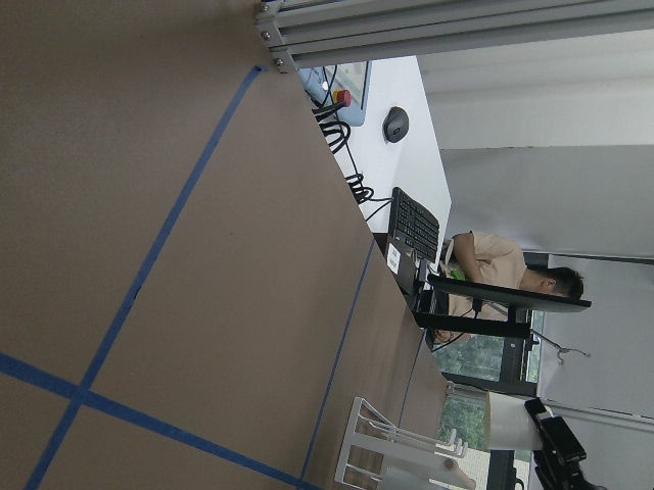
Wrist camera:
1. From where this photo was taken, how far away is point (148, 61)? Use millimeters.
367 mm
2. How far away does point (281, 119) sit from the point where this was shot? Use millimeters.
537 mm
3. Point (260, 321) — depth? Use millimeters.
526 mm
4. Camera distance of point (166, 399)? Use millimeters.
406 mm
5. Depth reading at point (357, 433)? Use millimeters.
754 mm
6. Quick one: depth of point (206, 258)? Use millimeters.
442 mm
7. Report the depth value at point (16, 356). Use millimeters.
291 mm
